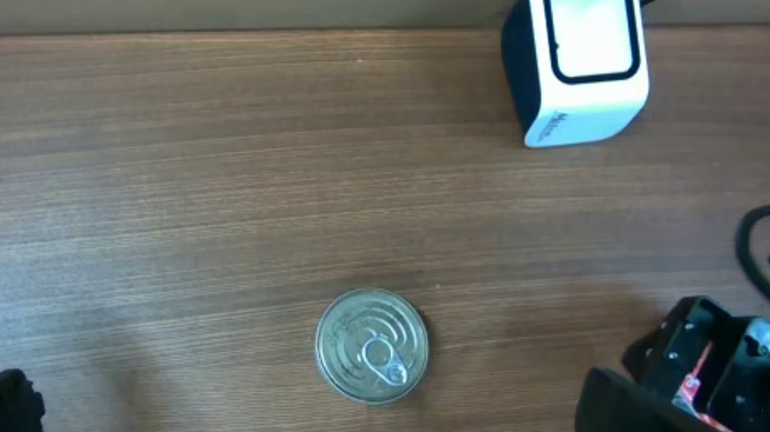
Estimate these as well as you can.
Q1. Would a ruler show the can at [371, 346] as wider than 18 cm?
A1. no

